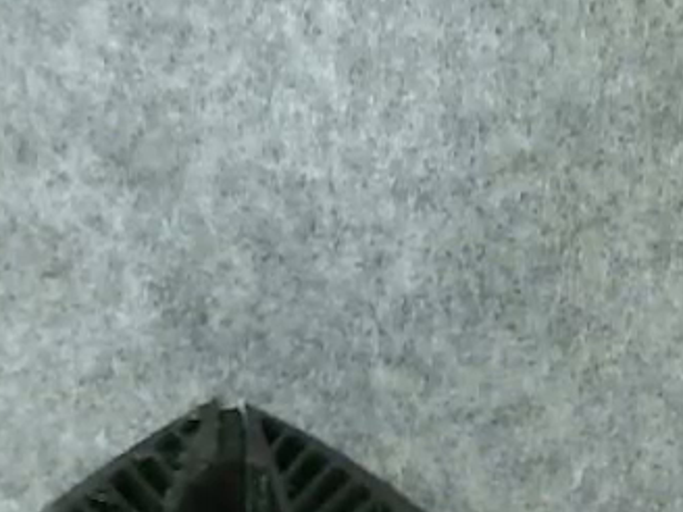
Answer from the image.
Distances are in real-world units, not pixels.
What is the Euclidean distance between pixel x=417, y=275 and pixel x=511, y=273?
0.5in or so.

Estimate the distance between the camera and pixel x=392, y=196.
5.4in, roughly.

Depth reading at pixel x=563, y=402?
Roughly 5.3in.

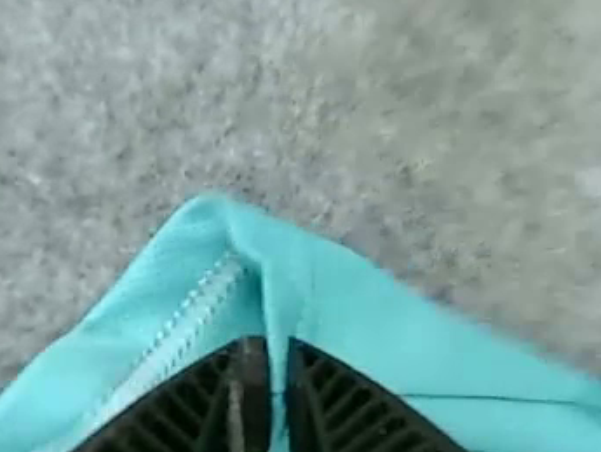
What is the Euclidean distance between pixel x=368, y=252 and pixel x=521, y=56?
2.1in or so.

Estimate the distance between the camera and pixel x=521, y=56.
6.6in, roughly.

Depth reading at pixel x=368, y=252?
Roughly 6.1in.

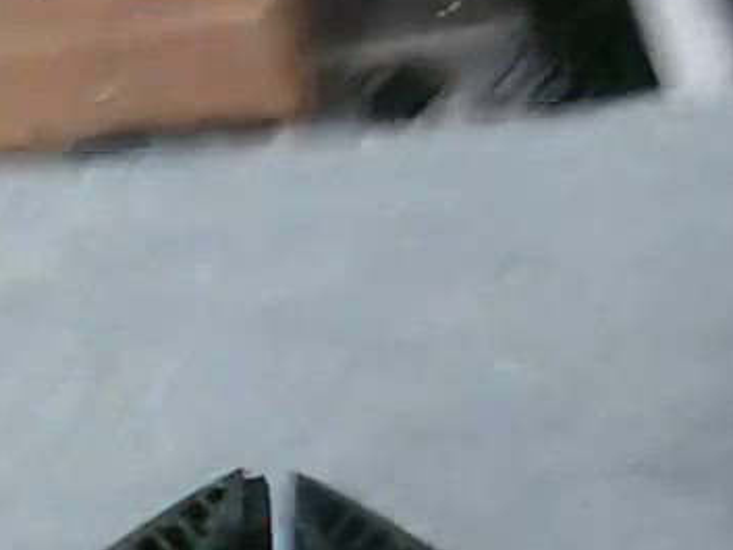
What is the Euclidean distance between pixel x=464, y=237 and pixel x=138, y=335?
4.8in or so.

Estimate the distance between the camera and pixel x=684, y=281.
12.0in, roughly.

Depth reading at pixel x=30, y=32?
Roughly 47.1in.

